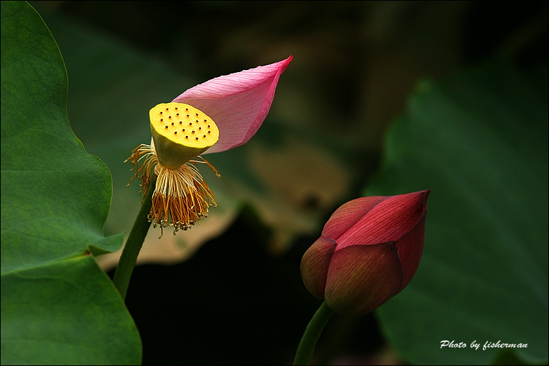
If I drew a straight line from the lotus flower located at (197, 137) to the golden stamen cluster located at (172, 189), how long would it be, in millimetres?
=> Approximately 34 millimetres
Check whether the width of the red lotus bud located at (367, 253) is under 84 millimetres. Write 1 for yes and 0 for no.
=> 1
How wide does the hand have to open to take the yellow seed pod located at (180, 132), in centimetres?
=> Approximately 3.5 centimetres
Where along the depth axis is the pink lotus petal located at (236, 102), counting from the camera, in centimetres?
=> Approximately 46.2 centimetres
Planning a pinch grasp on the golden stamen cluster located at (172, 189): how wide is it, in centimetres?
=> Approximately 4.4 centimetres
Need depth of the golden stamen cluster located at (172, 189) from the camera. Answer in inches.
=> Approximately 17.9 inches
